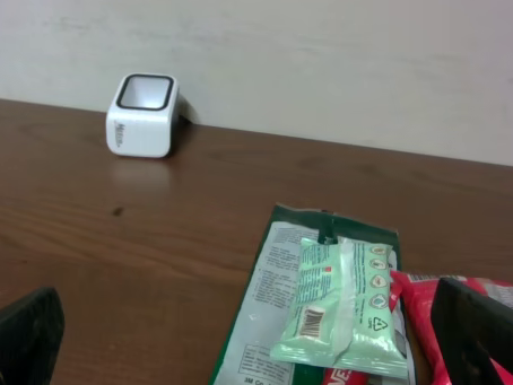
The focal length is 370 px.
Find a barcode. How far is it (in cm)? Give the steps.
Location: (310, 329)
Endpoints: (309, 336), (315, 307)
Apparent size = sqrt((315 - 309)^2 + (336 - 307)^2) = 30 px
Physical size: about 2.2 cm
Distance = focal length * physical size / apparent size = 370 * 2.2 / 30 = 27.1 cm
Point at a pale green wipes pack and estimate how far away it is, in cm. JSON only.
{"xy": [338, 335], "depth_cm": 24.5}
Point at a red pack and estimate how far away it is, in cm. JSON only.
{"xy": [418, 285], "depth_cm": 30.5}
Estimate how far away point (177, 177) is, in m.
0.48
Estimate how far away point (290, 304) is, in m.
0.30
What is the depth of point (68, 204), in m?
0.41
